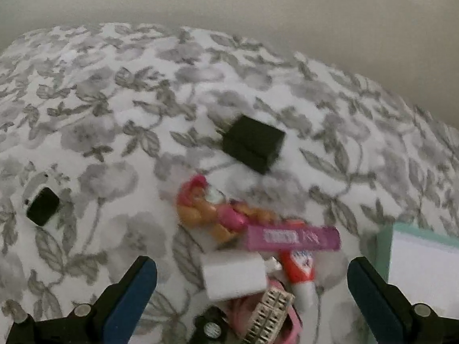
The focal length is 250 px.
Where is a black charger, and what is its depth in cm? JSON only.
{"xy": [254, 144], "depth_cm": 22.6}
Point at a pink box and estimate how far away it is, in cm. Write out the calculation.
Location: (294, 238)
Opposite edges: (292, 225), (292, 250)
Apparent size = 250 − 225 = 25 px
Real size ≈ 1.9 cm
Depth = focal length × real size ÷ apparent size = 250 × 1.9 ÷ 25 = 19.0 cm
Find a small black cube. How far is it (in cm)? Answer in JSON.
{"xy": [42, 206], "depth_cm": 17.1}
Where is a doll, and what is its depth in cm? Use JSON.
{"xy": [212, 212], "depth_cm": 18.3}
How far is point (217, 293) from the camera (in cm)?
15.3
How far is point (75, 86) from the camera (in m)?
0.273
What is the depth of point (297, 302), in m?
0.181
